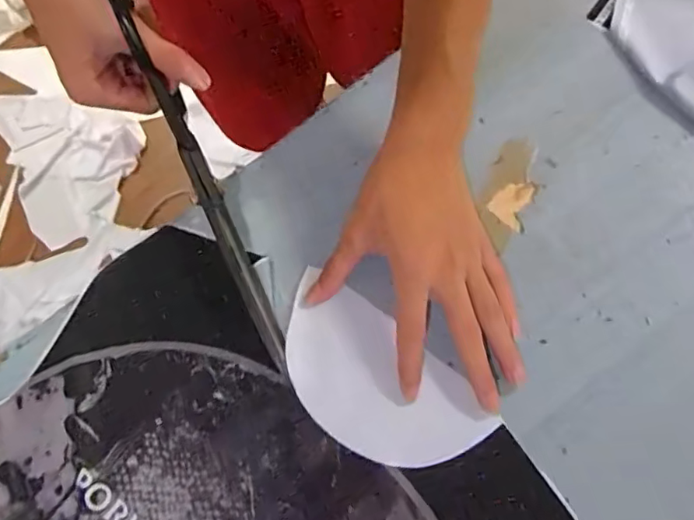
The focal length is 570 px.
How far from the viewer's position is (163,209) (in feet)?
3.925

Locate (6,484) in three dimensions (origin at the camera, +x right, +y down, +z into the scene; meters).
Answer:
(-0.237, 0.156, 0.394)

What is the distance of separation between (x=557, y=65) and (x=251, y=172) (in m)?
0.242

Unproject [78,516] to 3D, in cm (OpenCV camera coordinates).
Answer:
(-18.1, 17.3, 38.3)

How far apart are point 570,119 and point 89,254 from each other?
1.082m

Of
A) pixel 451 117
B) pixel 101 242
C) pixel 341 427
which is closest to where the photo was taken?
pixel 451 117

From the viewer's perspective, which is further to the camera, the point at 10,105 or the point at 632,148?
the point at 10,105

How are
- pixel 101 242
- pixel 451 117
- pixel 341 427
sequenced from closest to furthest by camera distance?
pixel 451 117, pixel 341 427, pixel 101 242

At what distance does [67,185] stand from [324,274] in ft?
3.498

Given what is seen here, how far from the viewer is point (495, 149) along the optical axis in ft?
1.355

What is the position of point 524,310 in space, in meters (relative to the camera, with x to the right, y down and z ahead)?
(0.120, 0.034, 0.381)

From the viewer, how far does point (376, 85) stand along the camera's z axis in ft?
1.422

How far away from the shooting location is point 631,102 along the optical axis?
0.401 m

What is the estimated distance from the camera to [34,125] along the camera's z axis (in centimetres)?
130.5

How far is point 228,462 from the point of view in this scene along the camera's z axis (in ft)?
1.259

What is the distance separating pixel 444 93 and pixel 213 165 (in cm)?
95.1

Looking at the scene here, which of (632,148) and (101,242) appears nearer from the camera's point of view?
(632,148)

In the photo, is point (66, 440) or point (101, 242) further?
point (101, 242)

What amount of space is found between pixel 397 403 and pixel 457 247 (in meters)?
0.111

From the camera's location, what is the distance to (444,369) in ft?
1.239

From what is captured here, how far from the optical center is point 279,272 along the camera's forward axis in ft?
1.339

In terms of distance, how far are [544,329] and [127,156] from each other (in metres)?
1.084

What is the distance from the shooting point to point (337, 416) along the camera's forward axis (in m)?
0.383
